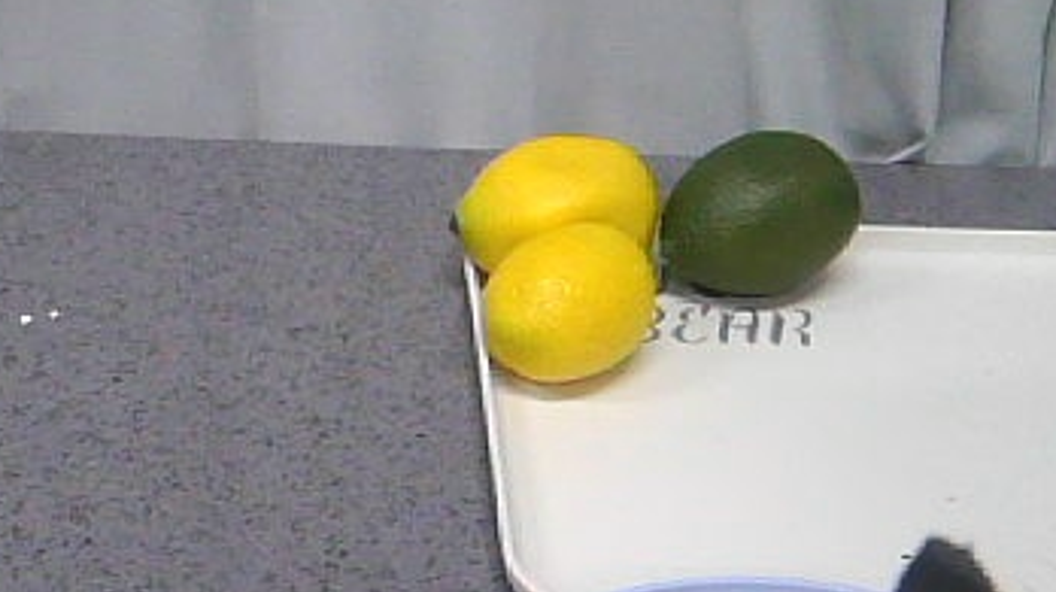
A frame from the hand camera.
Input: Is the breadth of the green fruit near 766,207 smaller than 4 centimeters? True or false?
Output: false
